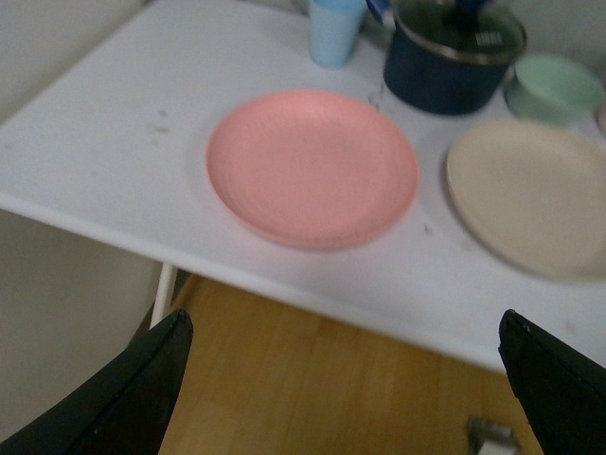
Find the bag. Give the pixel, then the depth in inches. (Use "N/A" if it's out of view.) N/A
At which pixel can you see the pink plate, and how far away, in inches? (Use "N/A" if it's out of view.) (312, 166), 17.0 inches
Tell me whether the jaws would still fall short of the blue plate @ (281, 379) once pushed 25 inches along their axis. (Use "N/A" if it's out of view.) N/A
